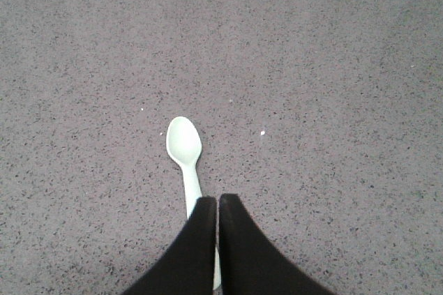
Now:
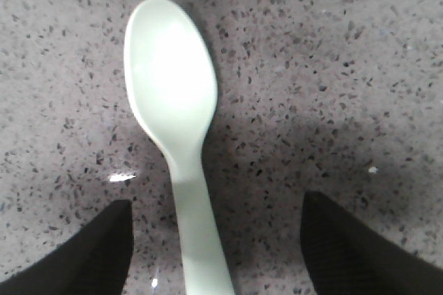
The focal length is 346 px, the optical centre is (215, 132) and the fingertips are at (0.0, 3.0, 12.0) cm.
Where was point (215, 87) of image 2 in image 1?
[201, 146]
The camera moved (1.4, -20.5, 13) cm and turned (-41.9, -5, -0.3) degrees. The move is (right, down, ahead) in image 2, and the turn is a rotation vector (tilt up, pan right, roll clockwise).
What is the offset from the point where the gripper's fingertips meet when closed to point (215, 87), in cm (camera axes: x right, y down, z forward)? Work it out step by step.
In image 1: (201, 146)
Lens distortion: small
With the camera's turn undone = (201, 146) rotated by (41.9, 5, 0.3) degrees = (234, -154)
Parallax in y = -154 - 87 = -241 px
Pixels from centre = -154 - 132 = -286 px
Depth = (focal length * move down - pixels from centre * move ahead) / parallax = (346 * (-20.5) - (-286) * 13) / (-241) = (-7093 - (-3718)) / (-241) = -3375 / (-241) = 14.0 cm
Right of the camera = (x - centre x) * depth / focal length = (215 - 215) * 14.0 / 346 = 0.0 cm
Down from the camera = (y - centre y) * depth / focal length = (87 - 132) * 14.0 / 346 = -1.8 cm
Offset = (right, down, depth) - fingertips = (0.0, -1.8, 14.0) - (0.0, 3.0, 12.0) = (0.0, -4.8, 2.0) cm
Between the fingers? no
